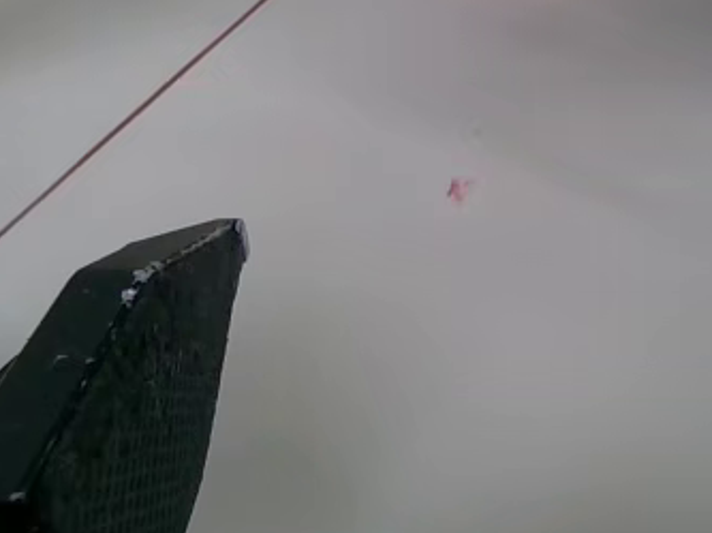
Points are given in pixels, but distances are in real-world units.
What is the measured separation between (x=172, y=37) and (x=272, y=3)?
0.046 m

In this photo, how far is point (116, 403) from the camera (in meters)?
0.071

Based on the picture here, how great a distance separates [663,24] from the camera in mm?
360

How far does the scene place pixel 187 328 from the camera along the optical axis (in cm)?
8.6

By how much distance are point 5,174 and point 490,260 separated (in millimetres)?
169

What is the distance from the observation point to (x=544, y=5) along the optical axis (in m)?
0.366

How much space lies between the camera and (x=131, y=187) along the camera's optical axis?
11.74 inches

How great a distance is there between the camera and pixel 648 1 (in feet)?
1.215

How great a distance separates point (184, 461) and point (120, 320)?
19mm

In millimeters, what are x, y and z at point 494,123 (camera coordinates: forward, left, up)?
(320, -54, 55)

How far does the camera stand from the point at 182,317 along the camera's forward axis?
85 millimetres

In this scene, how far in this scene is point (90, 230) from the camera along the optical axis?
288 mm

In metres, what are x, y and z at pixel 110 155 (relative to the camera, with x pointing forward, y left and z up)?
(0.307, 0.087, 0.040)

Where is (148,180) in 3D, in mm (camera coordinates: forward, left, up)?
(300, 71, 30)

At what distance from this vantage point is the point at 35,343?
0.238 feet

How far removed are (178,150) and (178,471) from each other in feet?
0.782
